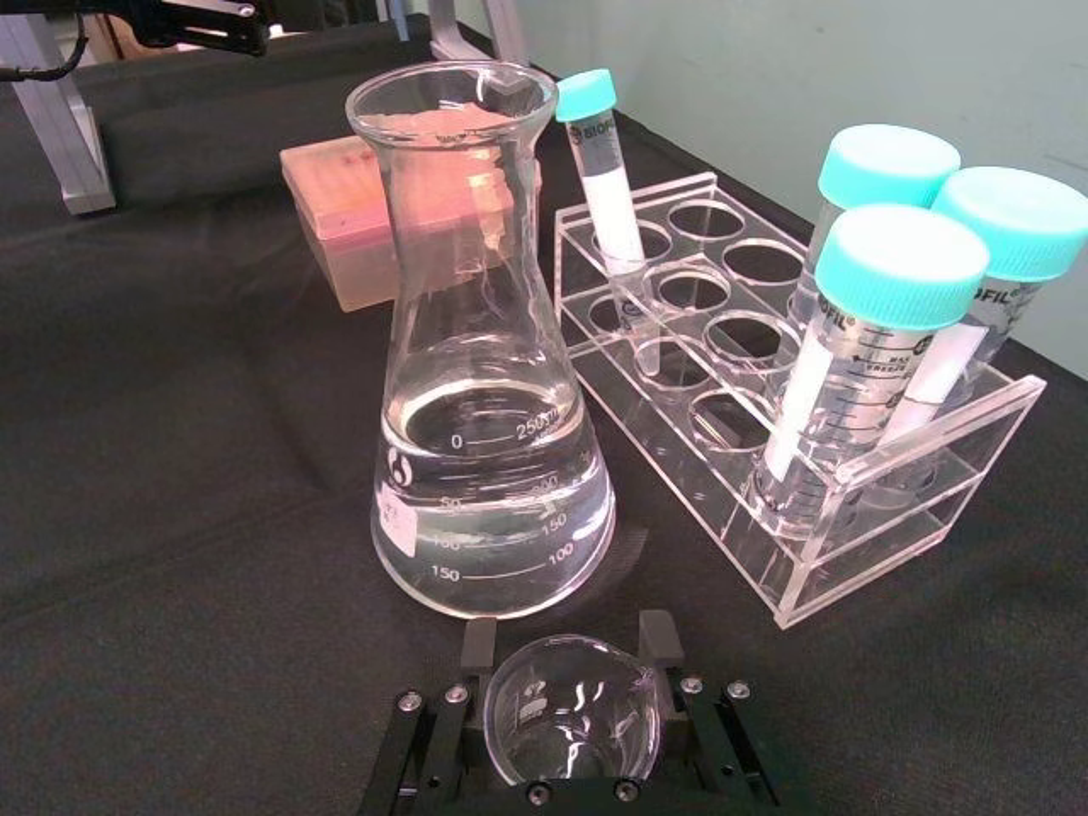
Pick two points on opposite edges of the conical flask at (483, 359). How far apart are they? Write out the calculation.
True span: about 15.8 cm
Opposite edges: (465, 58), (499, 618)
Span in pixels = sqrt((499 - 465)^2 + (618 - 58)^2) = 561 px
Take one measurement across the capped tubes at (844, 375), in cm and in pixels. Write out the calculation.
True span: about 9.7 cm
Opposite edges: (772, 521), (927, 211)
Span in pixels = sqrt((927 - 772)^2 + (521 - 211)^2) = 347 px
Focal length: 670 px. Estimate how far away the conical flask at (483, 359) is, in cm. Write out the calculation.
Depth = focal length * true span / span in pixels = 670 * 15.8 / 561 = 18.9 cm
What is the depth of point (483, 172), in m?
0.134
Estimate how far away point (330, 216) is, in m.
0.312
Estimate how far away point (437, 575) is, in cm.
20.4
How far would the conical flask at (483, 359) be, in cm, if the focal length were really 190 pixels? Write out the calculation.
Depth = focal length * true span / span in pixels = 190 * 15.8 / 561 = 5.4 cm
